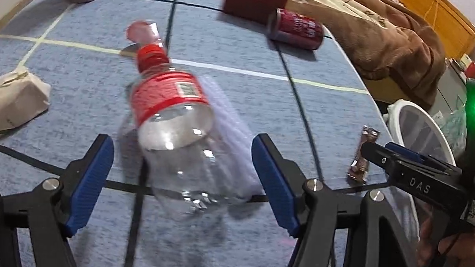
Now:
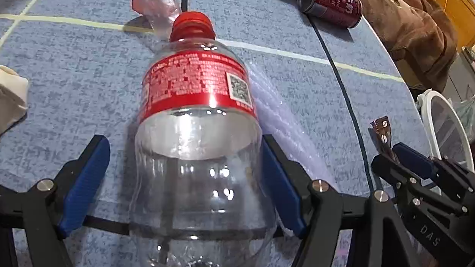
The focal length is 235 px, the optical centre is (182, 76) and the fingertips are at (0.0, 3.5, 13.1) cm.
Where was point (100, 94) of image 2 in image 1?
[102, 97]
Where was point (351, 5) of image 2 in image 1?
[312, 30]
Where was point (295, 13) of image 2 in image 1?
[263, 40]
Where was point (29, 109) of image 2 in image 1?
[50, 105]
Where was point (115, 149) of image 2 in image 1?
[112, 133]
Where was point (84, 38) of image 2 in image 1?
[91, 59]
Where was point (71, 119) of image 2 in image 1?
[80, 113]
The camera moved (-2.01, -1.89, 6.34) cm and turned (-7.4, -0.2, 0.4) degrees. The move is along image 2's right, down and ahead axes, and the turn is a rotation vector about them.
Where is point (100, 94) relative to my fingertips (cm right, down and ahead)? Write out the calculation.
In image 1: (102, 97)
Lens distortion: small
Without the rotation = (102, 97) rotated by (7.4, 0.2, -0.4) degrees = (103, 67)
Shift in y = 67 - 94 = -27 px
Pixels from centre = 67 - 76 = -9 px
Depth = (focal length * move down - pixels from centre * move ahead) / shift = (235 * (-1.89) - (-9) * 6.34) / (-27) = (-444.15 - (-57.06)) / (-27) = -387.09 / (-27) = 14.3 cm
Right of the camera: about -5.2 cm
Down from the camera: about 1.1 cm
Offset = (right, down, depth) - fingertips = (-5.2, 1.1, 14.3) - (0.0, 3.5, 13.1) = (-5.2, -2.4, 1.2) cm
Would closing now pinch that exact spot? no
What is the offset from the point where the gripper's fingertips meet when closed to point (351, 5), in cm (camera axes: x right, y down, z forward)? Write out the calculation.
In image 1: (312, 30)
Lens distortion: too large to triangulate
Estimated depth: about 23.2 cm
Right of the camera: about 21.5 cm
Down from the camera: about -9.0 cm
Offset = (right, down, depth) - fingertips = (21.5, -9.0, 23.2) - (0.0, 3.5, 13.1) = (21.5, -12.5, 10.1) cm
Would closing now pinch that exact spot? no
